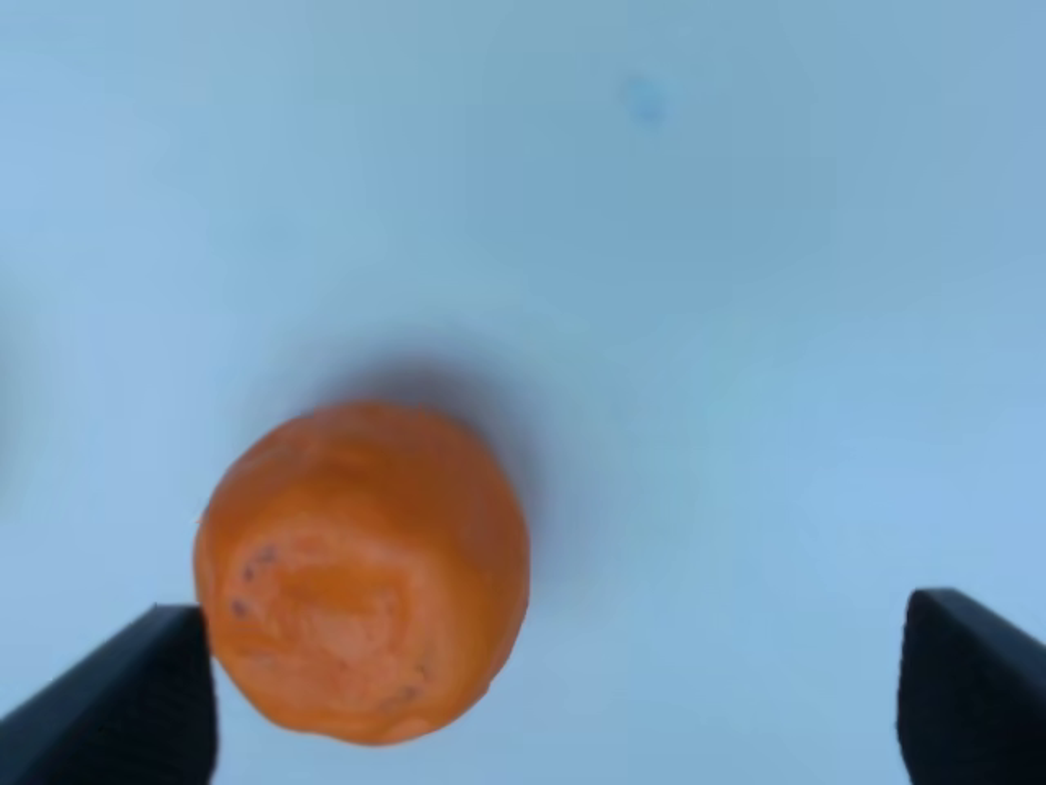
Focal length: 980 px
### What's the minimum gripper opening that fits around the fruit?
Maybe 6.8 centimetres.

